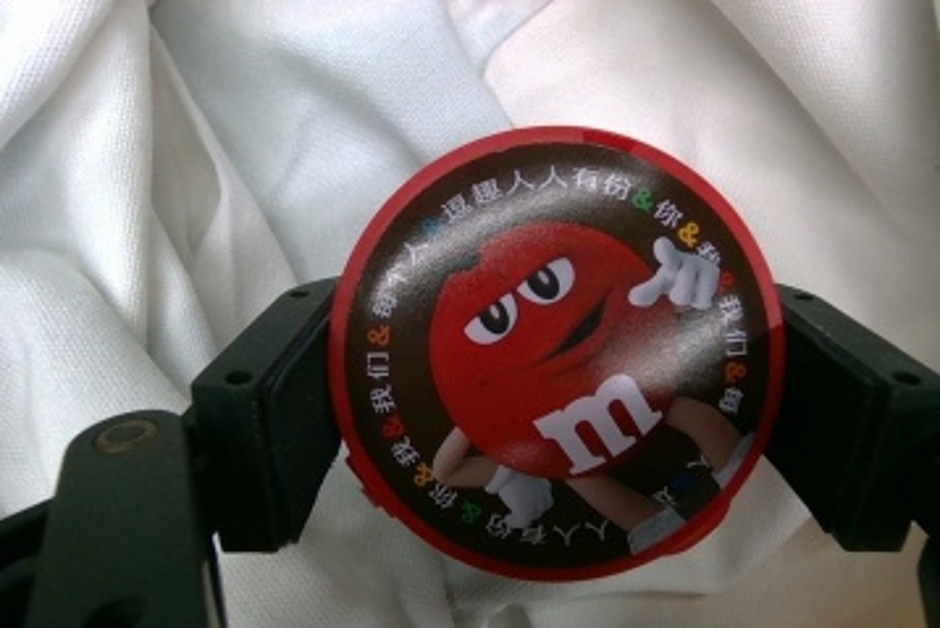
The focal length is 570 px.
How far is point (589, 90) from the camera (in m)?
0.153
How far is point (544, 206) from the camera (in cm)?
7.6
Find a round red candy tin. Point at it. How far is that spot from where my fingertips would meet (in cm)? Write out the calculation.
Where the fingertips would meet: pixel (557, 325), depth ~ 11.2 cm
Round red candy tin: pixel (557, 340), depth ~ 7.7 cm
Forward = object depth - fingertip depth = 7.7 - 11.2 = -3.5 cm
Right of the fingertips ~ -0.3 cm
Down from the fingertips ~ 0.1 cm
Total distance = sqrt(forward**2 + right**2 + down**2) = sqrt((-3.5)**2 + (-0.3)**2 + 0.1**2) = 3.5 cm
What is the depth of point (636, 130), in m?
0.152
